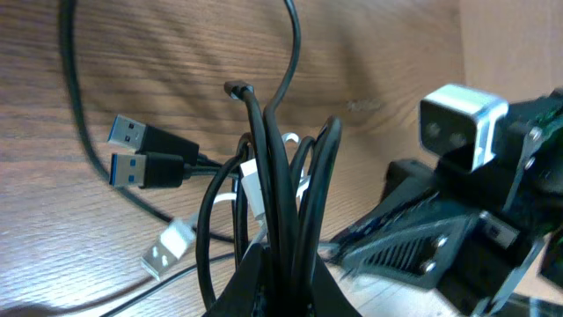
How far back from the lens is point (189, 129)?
260 millimeters
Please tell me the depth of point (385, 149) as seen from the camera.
486 millimeters
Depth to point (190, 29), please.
264 millimeters
